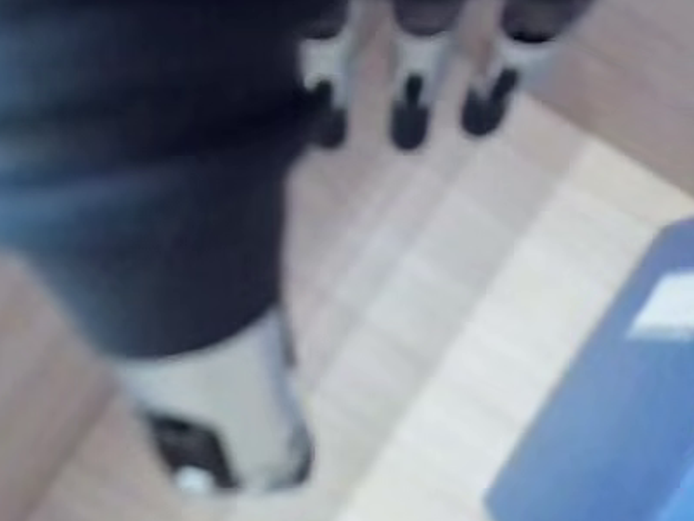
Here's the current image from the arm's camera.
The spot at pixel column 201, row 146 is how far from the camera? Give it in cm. 5.5 cm
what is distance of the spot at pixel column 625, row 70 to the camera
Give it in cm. 41.9 cm
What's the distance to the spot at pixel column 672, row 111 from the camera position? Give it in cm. 43.0 cm
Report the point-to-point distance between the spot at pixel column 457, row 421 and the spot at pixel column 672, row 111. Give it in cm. 32.6 cm
